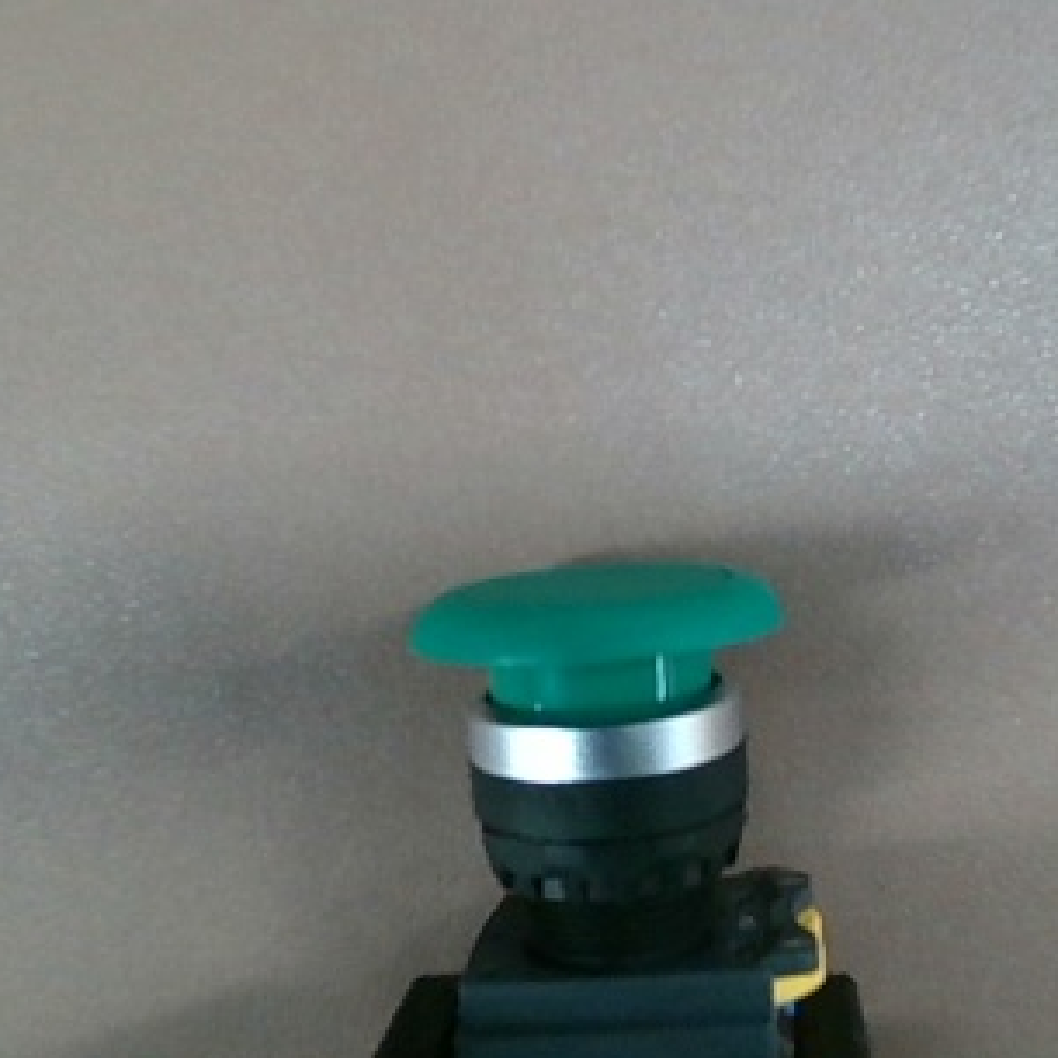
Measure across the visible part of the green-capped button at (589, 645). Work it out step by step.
Real size ≈ 3.4 cm
Edges: (422, 654), (761, 636)
Size in the image = √((761 − 422)² + (654 − 636)²) = 339 px
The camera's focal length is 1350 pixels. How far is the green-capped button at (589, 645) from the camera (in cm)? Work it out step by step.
Distance from the camera = focal length × real size / size in the image = 1350 × 3.4 / 339 = 13.5 cm
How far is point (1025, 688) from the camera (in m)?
0.158
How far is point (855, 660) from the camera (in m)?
0.158
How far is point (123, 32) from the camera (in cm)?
15.7
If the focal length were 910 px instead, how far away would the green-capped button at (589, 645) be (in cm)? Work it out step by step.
Distance from the camera = focal length × real size / size in the image = 910 × 3.4 / 339 = 9.1 cm
